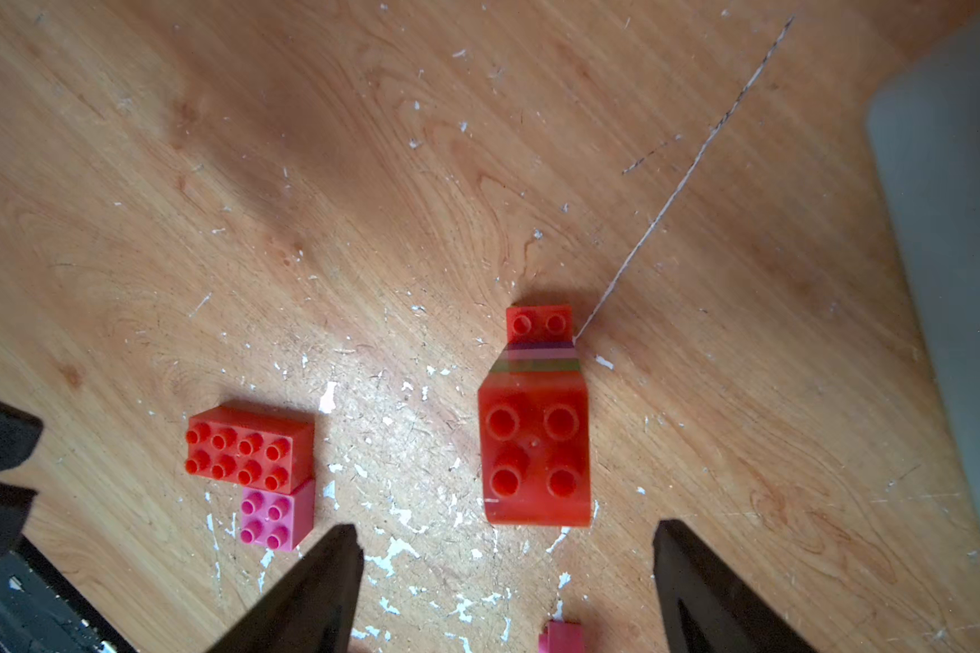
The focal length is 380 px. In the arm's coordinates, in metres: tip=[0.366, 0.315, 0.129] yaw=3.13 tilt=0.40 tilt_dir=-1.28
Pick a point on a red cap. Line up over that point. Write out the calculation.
Red cap: pixel (533, 455)
Where the gripper would land: (514, 514)
Error right in the image ≈ 0.006 m
Error up in the image ≈ 0.017 m
Image right, in the arm's axes = (cos(yaw), sin(yaw)) = (cos(3.13), sin(3.13)) = (-1.000, 0.012)
Image up, in the arm's axes = (-sin(yaw), cos(yaw)) = (-0.012, -1.000)
Move = error right × image right + error up × image up = 0.006 × (-1.000, 0.012) + 0.017 × (-0.012, -1.000) = (-0.006, -0.017) m
Target = tip + move = (0.366, 0.315) + (-0.006, -0.017) = (0.360, 0.298) m
Distance to move = √((-0.006)² + (-0.017)²) = 0.018 m
Lined up already (within 0.02 m)? 0.018 < 0.02, so yes
